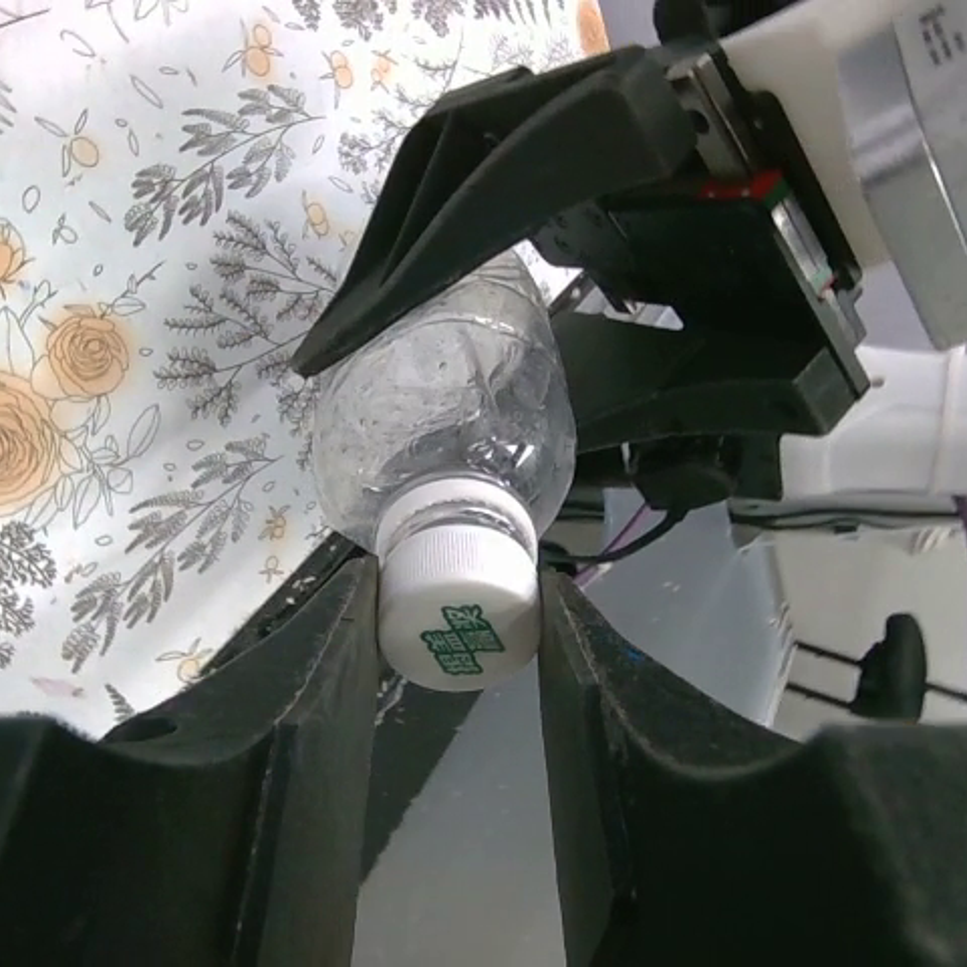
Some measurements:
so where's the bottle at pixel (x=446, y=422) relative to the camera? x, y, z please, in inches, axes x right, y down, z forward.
(-0.2, -0.6, 6.5)

